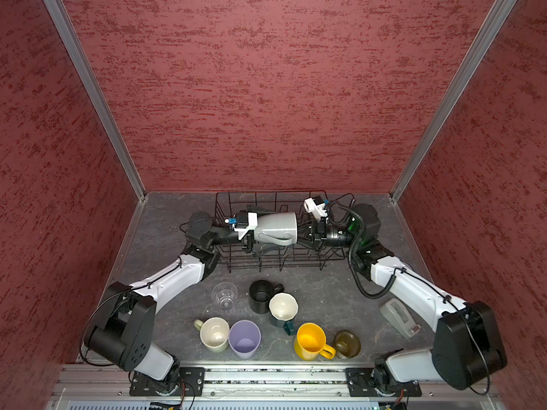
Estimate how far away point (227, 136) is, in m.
1.042
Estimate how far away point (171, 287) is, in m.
0.528
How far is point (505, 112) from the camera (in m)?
0.734
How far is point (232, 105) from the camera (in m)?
0.940
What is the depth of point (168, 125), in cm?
100.6
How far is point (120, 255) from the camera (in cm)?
107.9
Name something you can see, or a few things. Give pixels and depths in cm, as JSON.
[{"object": "clear glass cup", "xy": [224, 295], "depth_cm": 91.5}]
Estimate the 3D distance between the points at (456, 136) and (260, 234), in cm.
79.8
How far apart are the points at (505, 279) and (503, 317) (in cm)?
10.7
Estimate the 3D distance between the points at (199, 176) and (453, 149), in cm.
97.6
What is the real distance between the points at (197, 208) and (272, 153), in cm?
40.6
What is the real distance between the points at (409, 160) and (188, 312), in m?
1.060
